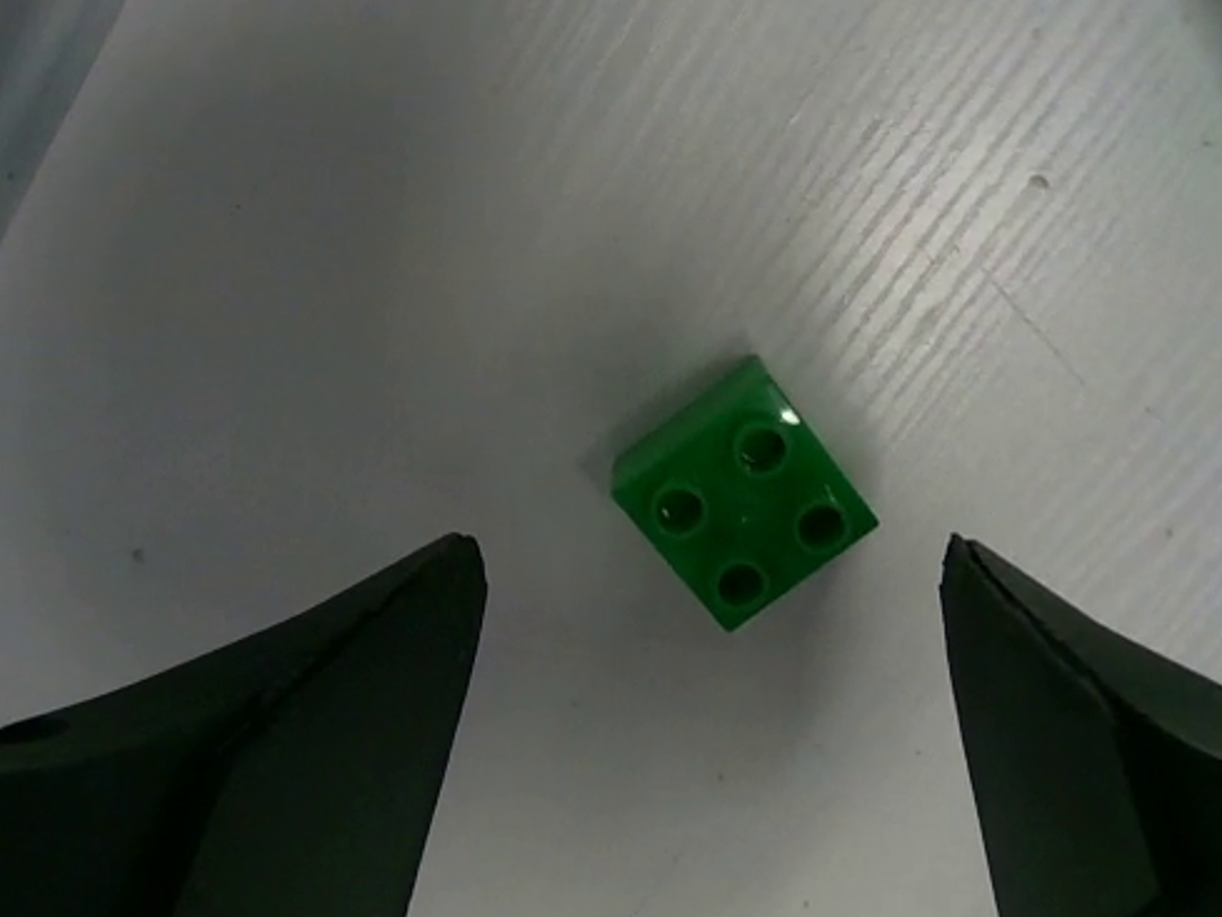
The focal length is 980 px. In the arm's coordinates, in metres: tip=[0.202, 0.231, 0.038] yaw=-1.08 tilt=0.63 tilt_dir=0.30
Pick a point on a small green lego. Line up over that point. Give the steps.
Small green lego: at (745, 493)
Spot straight below the gripper: (705, 544)
Offset right in the picture ≈ 0.006 m
Offset up in the picture ≈ 0.008 m
Picture right, in the arm's axes = (cos(yaw), sin(yaw)) = (cos(-1.08), sin(-1.08)) = (0.471, -0.882)
Picture up, in the arm's axes = (-sin(yaw), cos(yaw)) = (0.882, 0.471)
Move = offset right × picture right + offset up × picture up = 0.006 × (0.471, -0.882) + 0.008 × (0.882, 0.471) = (0.010, -0.002) m
New position = tip + move = (0.202, 0.231) + (0.010, -0.002) = (0.212, 0.229) m
Length of the move = √(0.010² + (-0.002)²) = 0.010 m
Lined up already (within 0.02 m)? 0.010 < 0.02, so yes
